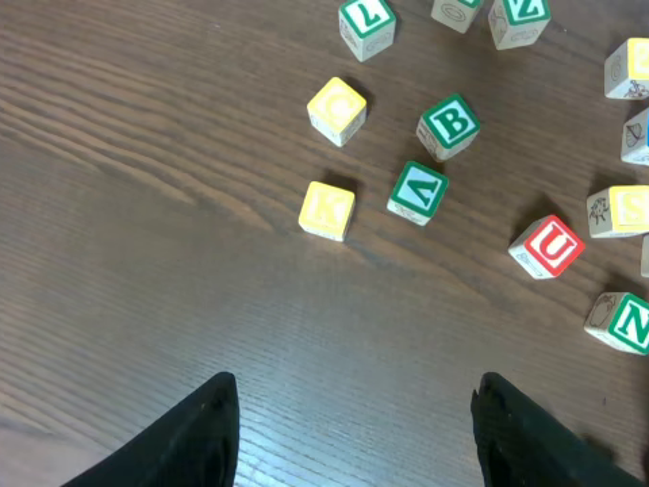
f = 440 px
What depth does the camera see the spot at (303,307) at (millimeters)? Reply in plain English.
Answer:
The camera is separated from the spot at (303,307) by 309 mm.
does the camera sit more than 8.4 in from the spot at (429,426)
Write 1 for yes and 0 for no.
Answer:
1
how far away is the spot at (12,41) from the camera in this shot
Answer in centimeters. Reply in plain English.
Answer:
From the lens, the spot at (12,41) is about 35.2 cm away.
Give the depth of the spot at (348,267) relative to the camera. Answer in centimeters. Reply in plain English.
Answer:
Seen from the camera, the spot at (348,267) lies at a depth of 31.0 cm.
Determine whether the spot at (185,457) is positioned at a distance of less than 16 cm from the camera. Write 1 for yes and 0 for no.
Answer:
1
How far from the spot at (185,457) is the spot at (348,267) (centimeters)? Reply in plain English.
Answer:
From the spot at (348,267) to the spot at (185,457) it is 24.0 cm.
